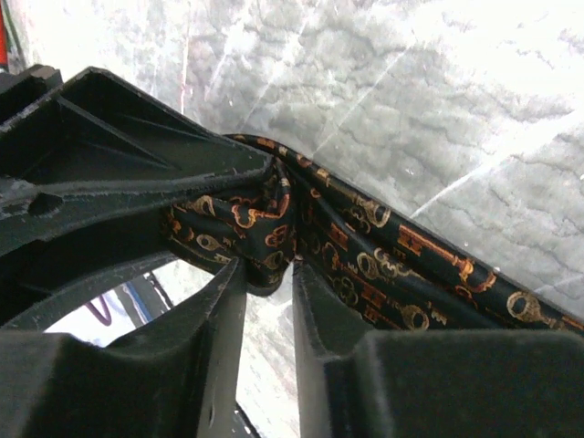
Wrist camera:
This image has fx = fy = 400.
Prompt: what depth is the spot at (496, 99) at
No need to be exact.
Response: 10 cm

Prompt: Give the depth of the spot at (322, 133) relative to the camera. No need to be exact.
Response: 14 cm

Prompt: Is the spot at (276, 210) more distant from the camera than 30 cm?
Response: no

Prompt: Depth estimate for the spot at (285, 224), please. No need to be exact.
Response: 14 cm

